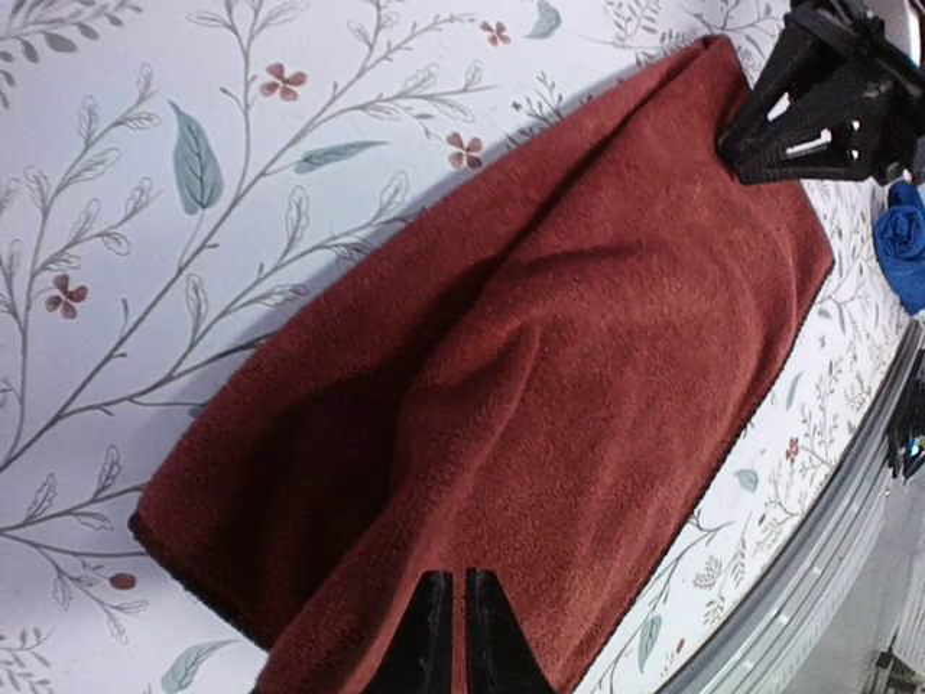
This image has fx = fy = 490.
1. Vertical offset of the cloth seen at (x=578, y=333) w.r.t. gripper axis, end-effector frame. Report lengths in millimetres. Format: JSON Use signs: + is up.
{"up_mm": 23}
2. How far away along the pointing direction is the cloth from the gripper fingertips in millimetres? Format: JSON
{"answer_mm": 79}
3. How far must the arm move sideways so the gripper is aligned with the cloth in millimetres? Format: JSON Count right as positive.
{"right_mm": 38}
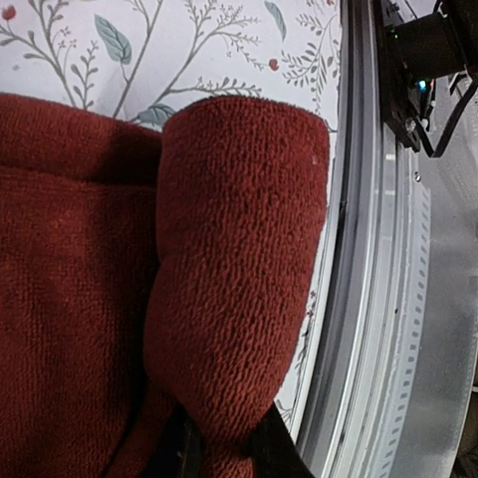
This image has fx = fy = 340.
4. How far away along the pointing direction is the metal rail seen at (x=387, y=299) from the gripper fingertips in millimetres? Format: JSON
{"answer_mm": 119}
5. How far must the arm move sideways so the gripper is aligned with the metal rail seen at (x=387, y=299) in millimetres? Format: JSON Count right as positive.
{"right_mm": 117}
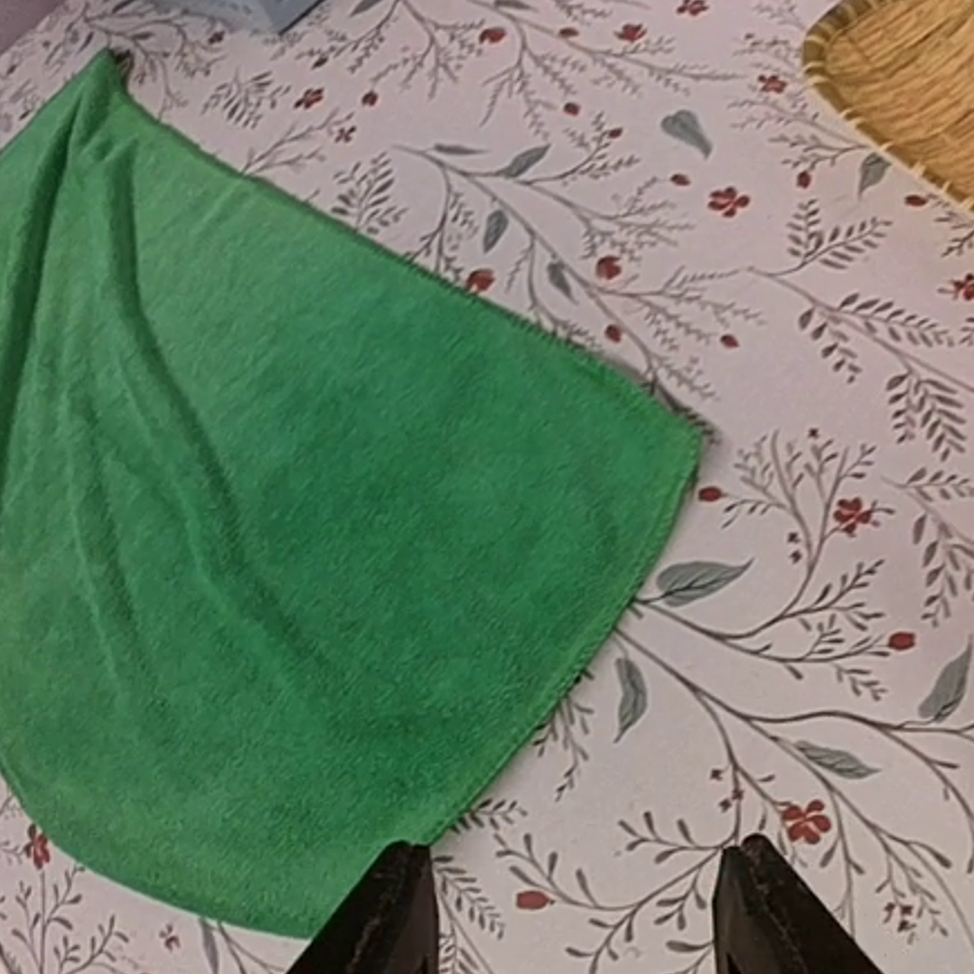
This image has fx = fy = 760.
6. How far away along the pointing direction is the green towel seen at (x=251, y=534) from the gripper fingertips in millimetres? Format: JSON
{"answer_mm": 184}
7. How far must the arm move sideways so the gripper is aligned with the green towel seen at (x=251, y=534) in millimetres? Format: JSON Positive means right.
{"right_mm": -123}
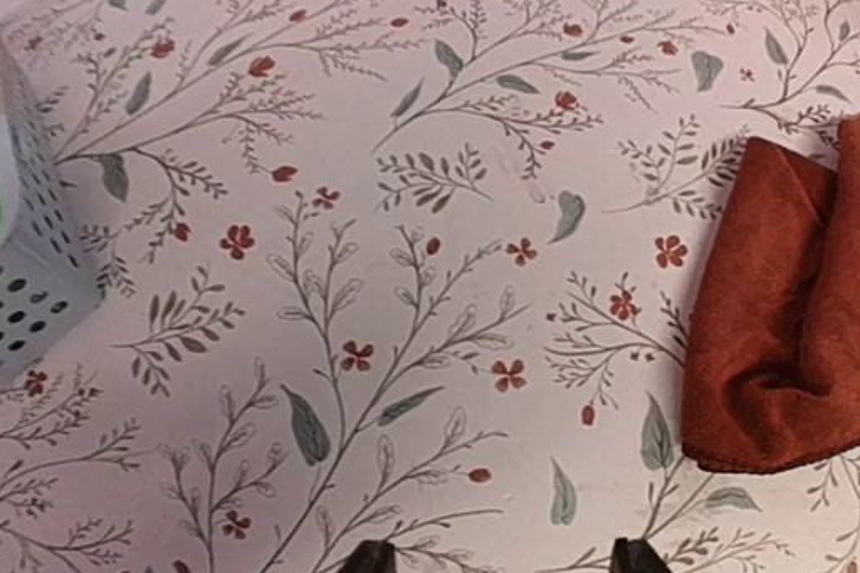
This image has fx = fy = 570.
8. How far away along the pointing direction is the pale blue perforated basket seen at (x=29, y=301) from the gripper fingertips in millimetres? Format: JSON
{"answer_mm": 96}
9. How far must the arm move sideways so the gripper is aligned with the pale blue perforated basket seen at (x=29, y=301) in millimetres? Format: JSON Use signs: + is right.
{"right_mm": -196}
